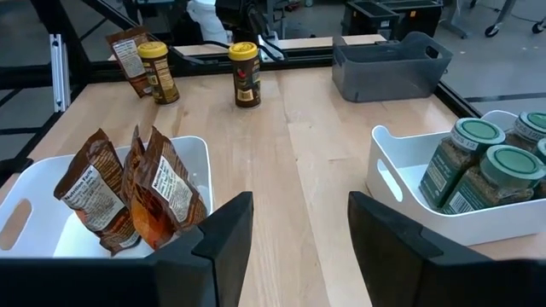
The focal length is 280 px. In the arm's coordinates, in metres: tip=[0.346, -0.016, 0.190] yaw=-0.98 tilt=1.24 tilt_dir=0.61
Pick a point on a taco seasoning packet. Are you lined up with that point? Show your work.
Taco seasoning packet: at (167, 191)
Spot straight below the gripper: below the image
Offset right in the image ~ -0.115 m
Offset up in the image ~ 0.099 m
Image right, in the arm's axes = (cos(yaw), sin(yaw)) = (cos(-0.98), sin(-0.98)) = (0.557, -0.830)
Image up, in the arm's axes = (-sin(yaw), cos(yaw)) = (0.830, 0.557)
Move = offset right * image right + offset up * image up = -0.115 * (0.557, -0.830) + 0.099 * (0.830, 0.557) = (0.018, 0.151) m
Goal = tip + move = (0.346, -0.016) + (0.018, 0.151) = (0.364, 0.135) m
Length of the move = sqrt(0.018**2 + 0.151**2) = 0.152 m
Lined up (within 0.02 m)? 0.152 >= 0.02, so no
